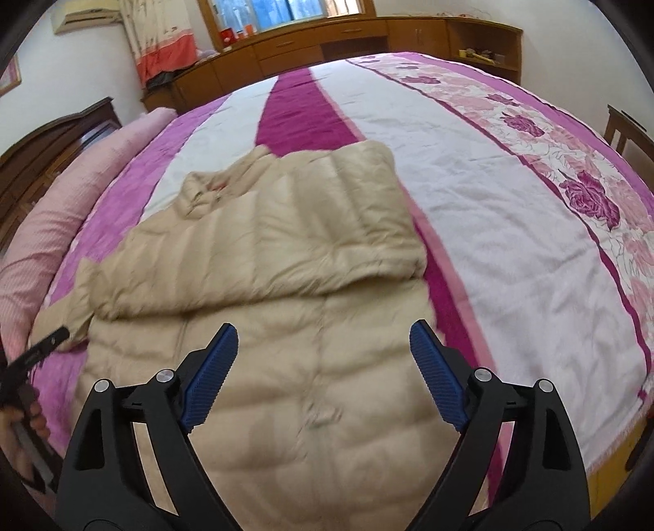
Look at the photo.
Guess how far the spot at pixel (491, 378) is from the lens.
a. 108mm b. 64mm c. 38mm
b.
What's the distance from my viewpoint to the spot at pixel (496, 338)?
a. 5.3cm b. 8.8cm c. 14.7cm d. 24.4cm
c.
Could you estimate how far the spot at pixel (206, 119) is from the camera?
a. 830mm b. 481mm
a.
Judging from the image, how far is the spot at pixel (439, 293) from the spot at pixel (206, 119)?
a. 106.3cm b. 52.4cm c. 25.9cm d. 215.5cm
a.
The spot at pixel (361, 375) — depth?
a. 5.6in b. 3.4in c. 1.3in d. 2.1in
a.
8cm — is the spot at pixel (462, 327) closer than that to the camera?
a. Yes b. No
b.
